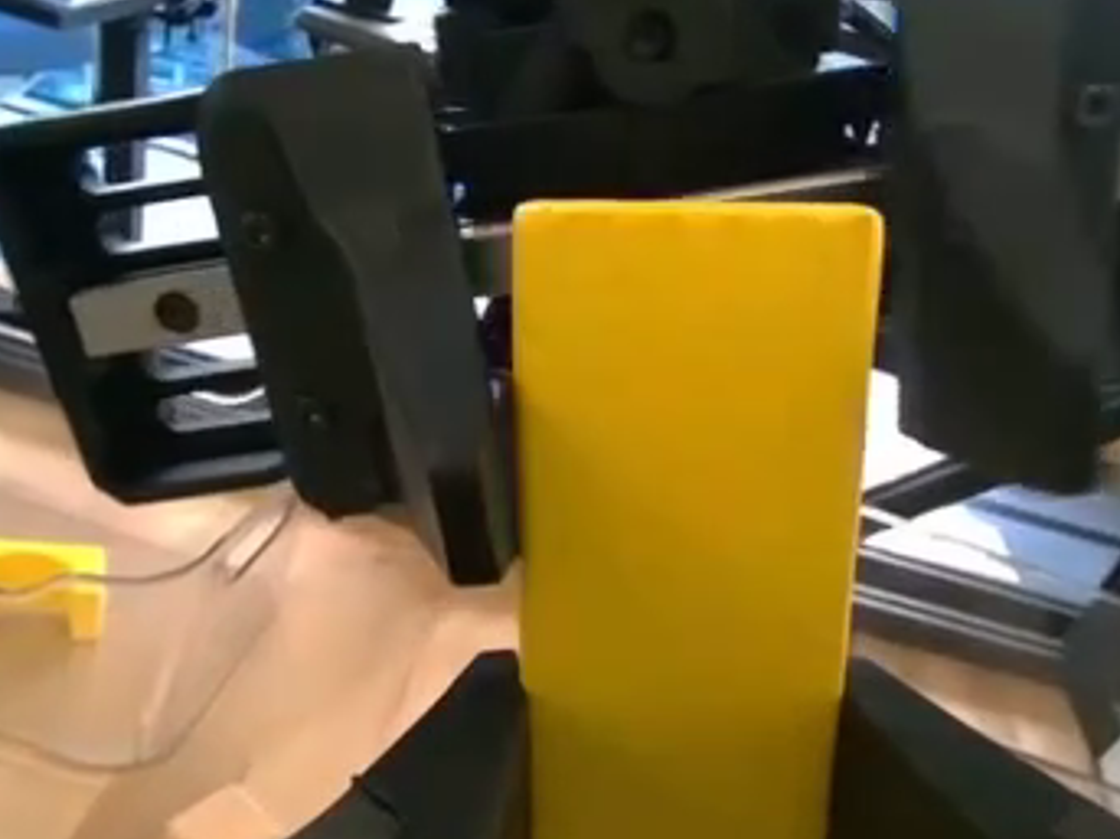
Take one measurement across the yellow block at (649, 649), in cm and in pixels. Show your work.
Actual size ≈ 2.9 cm
Opposite edges: (520, 646), (844, 654)
Apparent size = √((844 - 520)² + (654 - 646)²) = 324 px
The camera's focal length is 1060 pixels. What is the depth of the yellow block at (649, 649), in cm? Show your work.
Distance = focal length × actual size / apparent size = 1060 × 2.9 / 324 = 9.5 cm
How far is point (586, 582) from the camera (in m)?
0.092
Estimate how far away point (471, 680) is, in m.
0.097
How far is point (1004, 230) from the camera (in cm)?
12.4
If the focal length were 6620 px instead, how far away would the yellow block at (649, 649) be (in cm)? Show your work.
Distance = focal length × actual size / apparent size = 6620 × 2.9 / 324 = 59.3 cm
